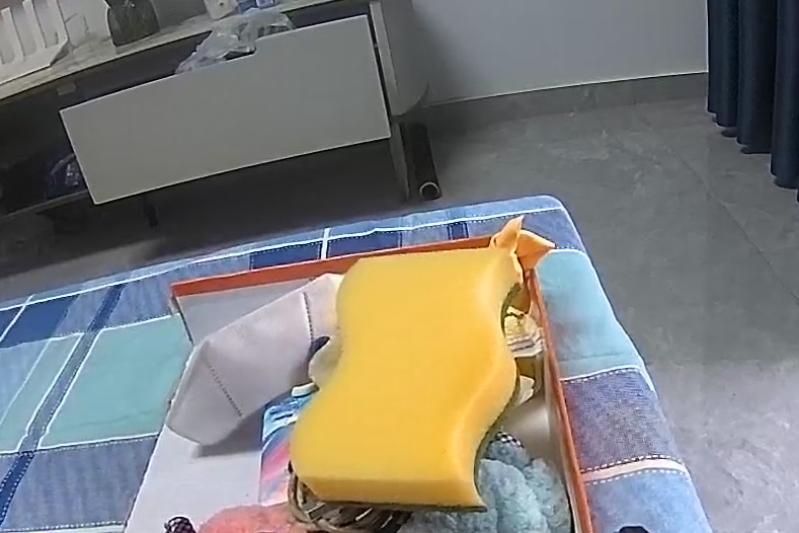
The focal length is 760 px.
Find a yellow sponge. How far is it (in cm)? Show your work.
Position in the image: (409, 389)
Edges: (334, 368), (515, 379)
Apparent size = √((515 - 334)² + (379 - 368)²) = 181 px
Real size ≈ 6.6 cm
Distance = focal length · real size / apparent size = 760 · 6.6 / 181 = 27.7 cm
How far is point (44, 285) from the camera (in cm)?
153.1
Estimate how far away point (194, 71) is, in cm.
122.6
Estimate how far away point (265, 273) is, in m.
0.47
